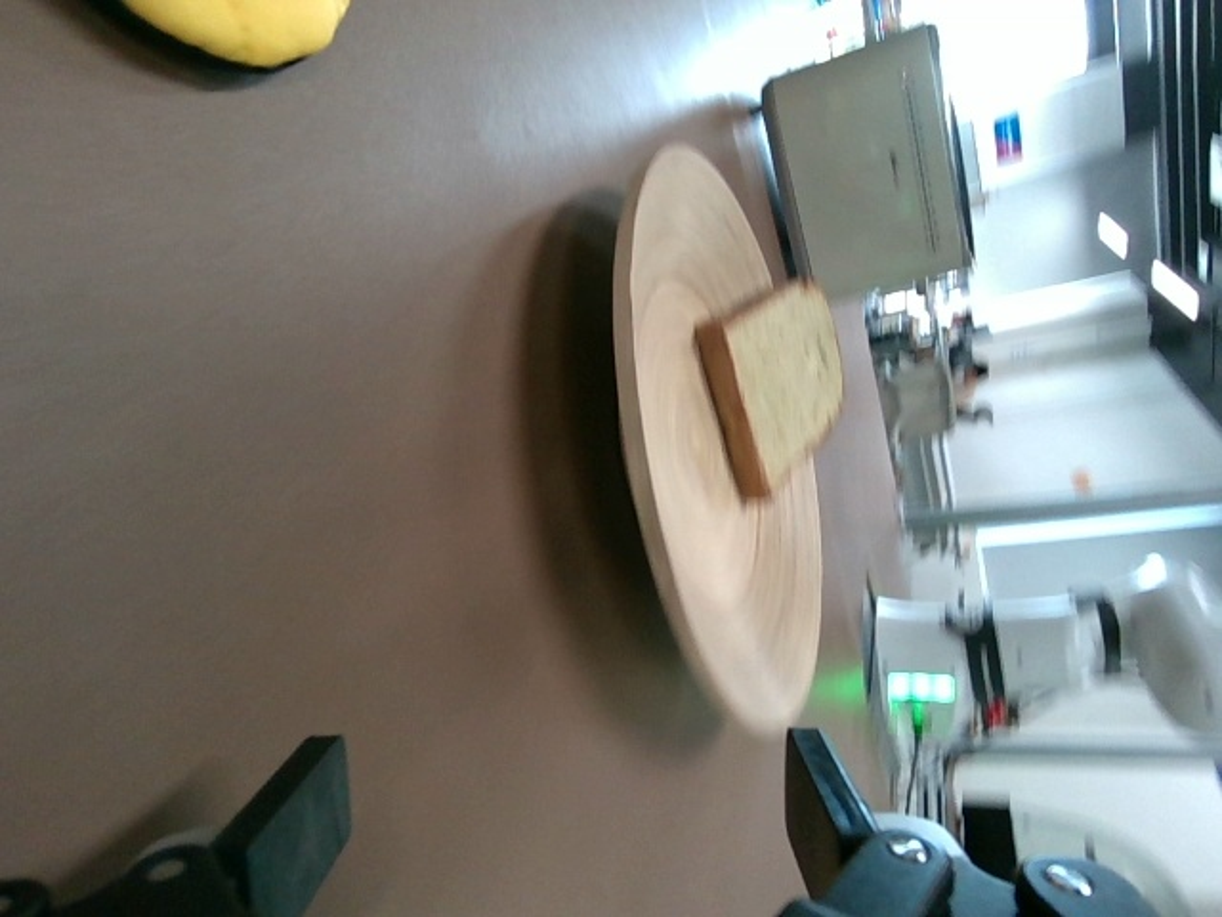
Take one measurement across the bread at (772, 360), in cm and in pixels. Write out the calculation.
Actual span ≈ 10.0 cm
Opposite edges: (756, 303), (800, 459)
Span in the image = sqrt((800 - 756)^2 + (459 - 303)^2) = 162 px
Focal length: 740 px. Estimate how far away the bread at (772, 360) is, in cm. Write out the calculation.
Depth = focal length * actual span / span in the image = 740 * 10.0 / 162 = 45.7 cm
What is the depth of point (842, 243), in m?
0.757
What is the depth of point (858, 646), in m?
0.872
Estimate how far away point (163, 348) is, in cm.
15.2
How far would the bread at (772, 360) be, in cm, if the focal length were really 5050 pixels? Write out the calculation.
Depth = focal length * actual span / span in the image = 5050 * 10.0 / 162 = 311.7 cm
